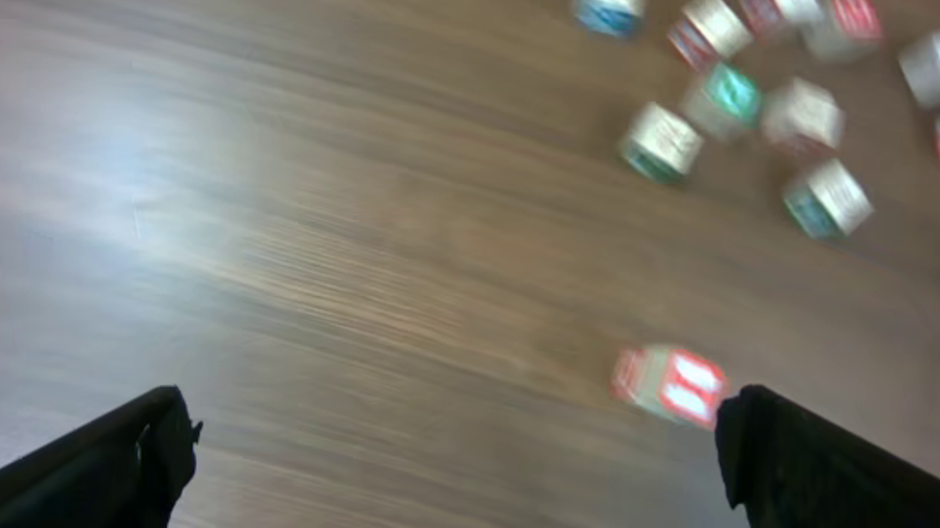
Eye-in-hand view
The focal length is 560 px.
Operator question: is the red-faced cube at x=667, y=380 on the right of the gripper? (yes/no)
Yes
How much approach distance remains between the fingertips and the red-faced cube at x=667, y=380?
15.3 centimetres
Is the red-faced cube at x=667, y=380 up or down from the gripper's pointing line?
Down
